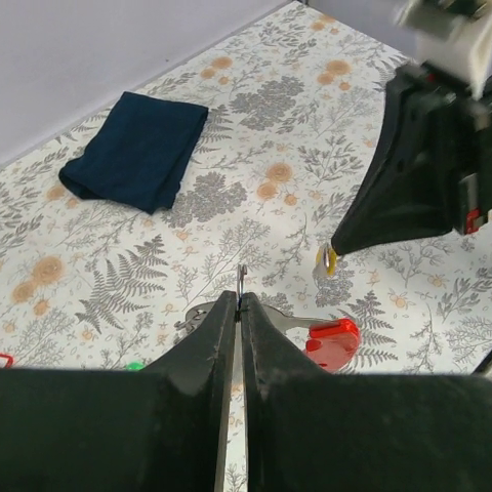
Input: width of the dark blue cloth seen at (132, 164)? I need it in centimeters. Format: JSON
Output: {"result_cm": 15.6}
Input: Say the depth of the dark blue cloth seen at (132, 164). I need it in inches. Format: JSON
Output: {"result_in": 24.0}
